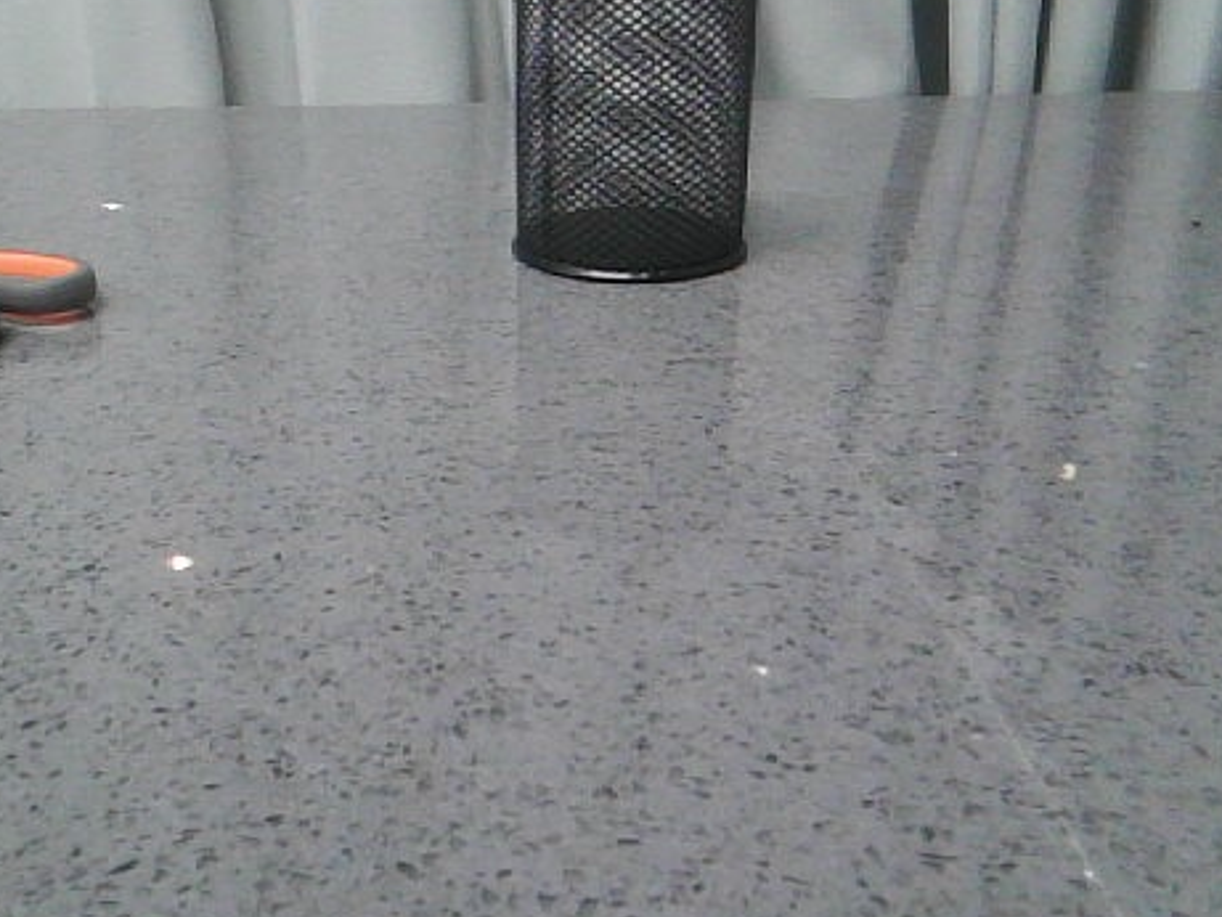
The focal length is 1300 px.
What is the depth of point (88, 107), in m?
0.738
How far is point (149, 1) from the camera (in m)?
0.681
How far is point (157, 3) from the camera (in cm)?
68.1
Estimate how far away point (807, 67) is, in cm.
73.9
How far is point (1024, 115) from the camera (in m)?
0.723
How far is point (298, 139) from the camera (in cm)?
74.7
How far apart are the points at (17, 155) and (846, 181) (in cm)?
47.9
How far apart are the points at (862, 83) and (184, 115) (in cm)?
37.9
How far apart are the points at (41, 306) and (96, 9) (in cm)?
35.4
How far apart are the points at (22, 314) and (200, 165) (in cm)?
34.1
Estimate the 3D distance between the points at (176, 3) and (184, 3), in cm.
0.4
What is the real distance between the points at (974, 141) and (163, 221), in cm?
45.3
